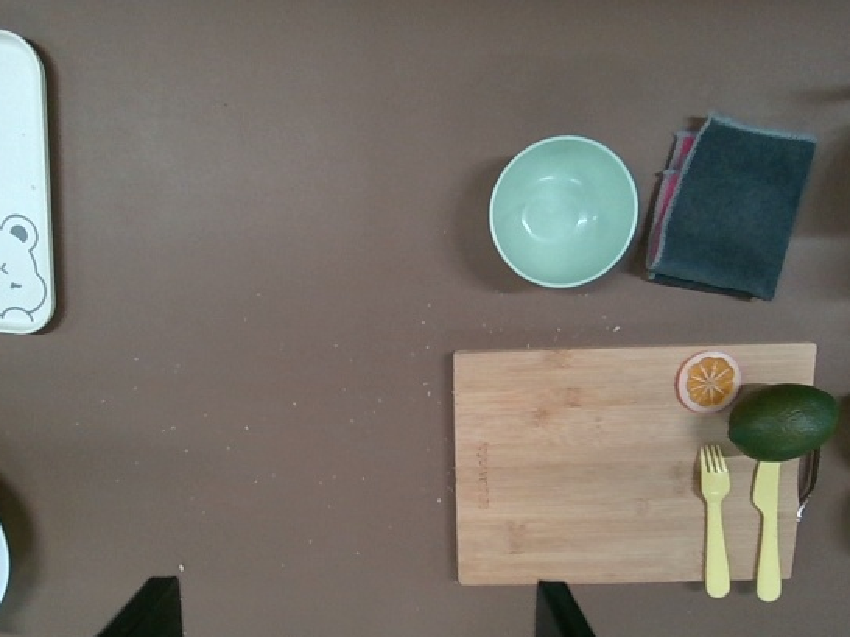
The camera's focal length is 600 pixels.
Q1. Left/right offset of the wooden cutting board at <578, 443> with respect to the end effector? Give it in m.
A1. right by 0.179

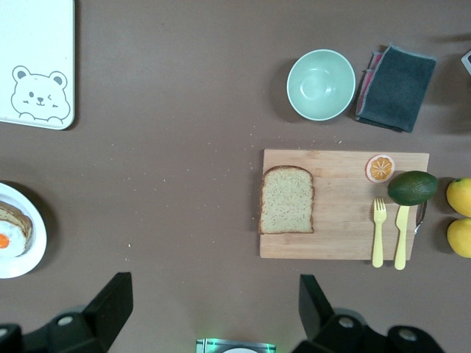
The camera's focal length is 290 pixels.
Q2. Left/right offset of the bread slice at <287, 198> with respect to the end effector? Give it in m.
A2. right by 0.117

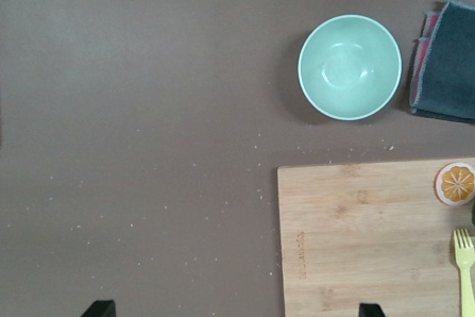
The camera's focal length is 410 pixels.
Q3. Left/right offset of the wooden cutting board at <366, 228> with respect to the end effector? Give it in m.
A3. right by 0.144

